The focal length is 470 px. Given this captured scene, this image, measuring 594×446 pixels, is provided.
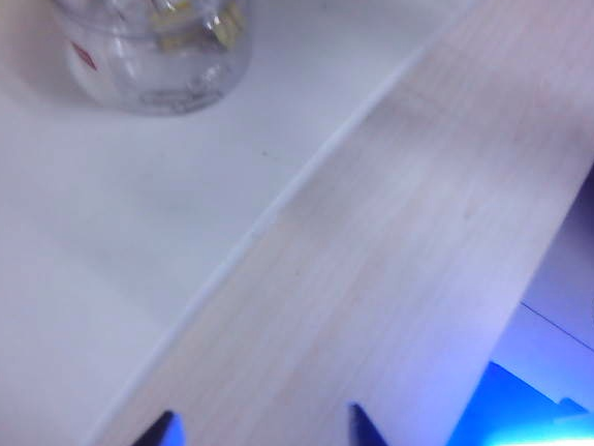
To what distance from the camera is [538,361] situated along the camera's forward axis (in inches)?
42.18

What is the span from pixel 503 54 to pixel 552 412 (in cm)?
74.9

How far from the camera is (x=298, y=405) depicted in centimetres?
27.5

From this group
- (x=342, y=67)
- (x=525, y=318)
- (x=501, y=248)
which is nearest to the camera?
(x=342, y=67)

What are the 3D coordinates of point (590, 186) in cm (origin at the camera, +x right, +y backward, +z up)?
(78.3, -123.9, 9.7)

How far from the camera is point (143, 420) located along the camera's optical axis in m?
0.27

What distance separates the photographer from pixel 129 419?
0.884 feet

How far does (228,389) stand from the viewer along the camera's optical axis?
0.908 ft

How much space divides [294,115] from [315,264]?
0.10 metres

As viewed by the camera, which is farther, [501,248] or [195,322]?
[501,248]

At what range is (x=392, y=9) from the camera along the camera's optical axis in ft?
1.00

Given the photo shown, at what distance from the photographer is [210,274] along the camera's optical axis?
0.786ft

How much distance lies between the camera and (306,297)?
0.30 metres

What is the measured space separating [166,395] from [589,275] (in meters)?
1.19

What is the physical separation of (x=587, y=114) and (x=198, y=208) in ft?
1.00

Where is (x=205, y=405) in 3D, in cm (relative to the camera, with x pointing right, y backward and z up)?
(-5.3, -27.4, -10.6)

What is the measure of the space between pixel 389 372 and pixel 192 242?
143 mm

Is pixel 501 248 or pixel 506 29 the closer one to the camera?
pixel 501 248

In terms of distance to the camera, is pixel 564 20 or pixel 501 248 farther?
pixel 564 20

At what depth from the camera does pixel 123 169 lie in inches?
10.11

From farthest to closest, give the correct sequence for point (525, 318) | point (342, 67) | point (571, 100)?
point (525, 318) → point (571, 100) → point (342, 67)

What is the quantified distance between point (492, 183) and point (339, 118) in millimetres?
133

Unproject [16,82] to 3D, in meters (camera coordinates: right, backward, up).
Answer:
(-0.158, -0.271, 0.079)
